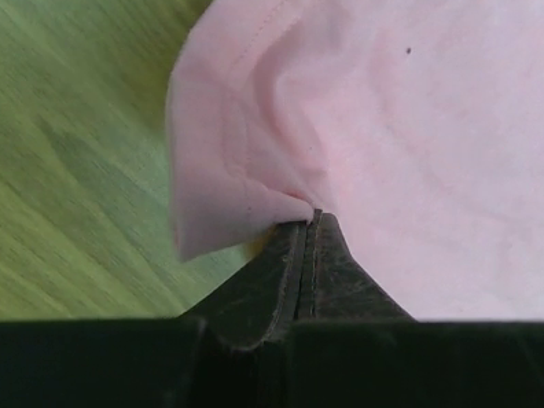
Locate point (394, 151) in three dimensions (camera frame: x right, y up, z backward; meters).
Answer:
(0.044, 0.019, -0.189)

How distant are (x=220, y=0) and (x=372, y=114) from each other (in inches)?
2.47

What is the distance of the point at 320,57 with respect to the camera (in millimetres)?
166

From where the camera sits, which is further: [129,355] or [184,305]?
[184,305]

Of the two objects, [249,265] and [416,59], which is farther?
[416,59]

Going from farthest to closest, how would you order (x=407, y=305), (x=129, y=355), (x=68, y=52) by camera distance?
1. (x=407, y=305)
2. (x=68, y=52)
3. (x=129, y=355)

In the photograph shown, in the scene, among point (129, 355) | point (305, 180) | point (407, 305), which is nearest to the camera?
point (129, 355)

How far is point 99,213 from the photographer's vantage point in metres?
0.184

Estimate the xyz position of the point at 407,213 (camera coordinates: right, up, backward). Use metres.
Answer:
(0.052, -0.004, -0.204)

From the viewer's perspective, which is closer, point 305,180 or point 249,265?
point 249,265

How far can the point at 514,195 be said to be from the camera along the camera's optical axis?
209mm

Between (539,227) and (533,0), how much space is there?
0.098 metres

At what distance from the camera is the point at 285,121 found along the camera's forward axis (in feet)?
0.572

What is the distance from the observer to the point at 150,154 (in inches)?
6.93

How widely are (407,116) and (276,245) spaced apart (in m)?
0.090

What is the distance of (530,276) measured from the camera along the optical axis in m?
0.233

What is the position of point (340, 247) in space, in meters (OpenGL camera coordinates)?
(0.014, -0.009, -0.113)

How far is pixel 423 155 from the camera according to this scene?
0.192 metres

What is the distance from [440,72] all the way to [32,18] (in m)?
0.126

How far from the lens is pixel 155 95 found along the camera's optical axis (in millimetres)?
167

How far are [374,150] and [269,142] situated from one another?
3.9 cm

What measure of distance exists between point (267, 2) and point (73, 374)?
0.462ft

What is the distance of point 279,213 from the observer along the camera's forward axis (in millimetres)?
148
